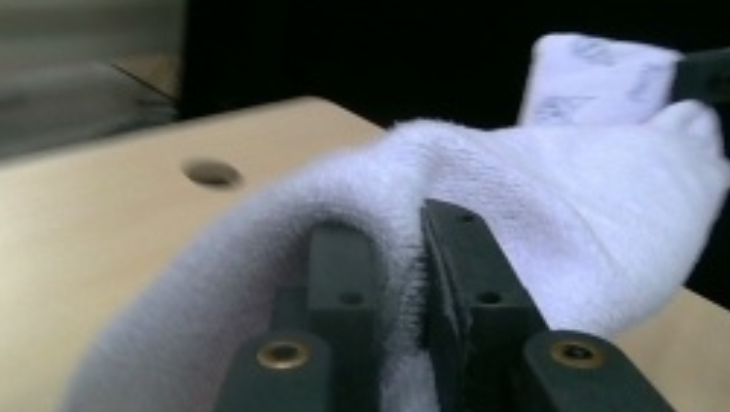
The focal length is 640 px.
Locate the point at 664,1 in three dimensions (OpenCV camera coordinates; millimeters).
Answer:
(501, -343, 1089)

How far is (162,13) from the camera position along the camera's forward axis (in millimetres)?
1950

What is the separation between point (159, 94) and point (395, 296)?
2.353 m

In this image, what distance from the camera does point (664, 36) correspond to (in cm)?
110.4

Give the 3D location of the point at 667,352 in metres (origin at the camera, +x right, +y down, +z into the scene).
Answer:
(0.231, 0.112, 0.496)

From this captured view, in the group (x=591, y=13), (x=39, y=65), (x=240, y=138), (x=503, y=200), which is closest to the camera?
(x=503, y=200)

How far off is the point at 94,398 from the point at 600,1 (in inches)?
46.05

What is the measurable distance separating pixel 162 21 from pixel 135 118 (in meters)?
0.338

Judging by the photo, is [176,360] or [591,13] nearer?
[176,360]

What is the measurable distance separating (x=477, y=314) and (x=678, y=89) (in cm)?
29.9

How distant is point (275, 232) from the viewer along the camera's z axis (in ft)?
0.363

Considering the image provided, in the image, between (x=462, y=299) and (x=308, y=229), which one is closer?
(x=462, y=299)

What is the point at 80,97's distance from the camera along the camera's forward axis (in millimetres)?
2085

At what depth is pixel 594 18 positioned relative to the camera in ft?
3.756

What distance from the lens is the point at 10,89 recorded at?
1983 mm

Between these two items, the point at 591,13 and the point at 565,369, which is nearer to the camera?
the point at 565,369

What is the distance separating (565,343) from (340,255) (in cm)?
3.4

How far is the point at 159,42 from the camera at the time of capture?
1992mm

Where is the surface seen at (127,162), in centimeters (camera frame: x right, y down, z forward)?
(-20.1, -3.7, 52.5)

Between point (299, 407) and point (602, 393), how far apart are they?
30mm

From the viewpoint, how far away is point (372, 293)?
0.081 metres

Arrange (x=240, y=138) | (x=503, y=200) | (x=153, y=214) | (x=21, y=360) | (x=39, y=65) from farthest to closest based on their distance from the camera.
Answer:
(x=39, y=65) → (x=240, y=138) → (x=153, y=214) → (x=21, y=360) → (x=503, y=200)

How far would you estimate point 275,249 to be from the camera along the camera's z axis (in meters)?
0.112
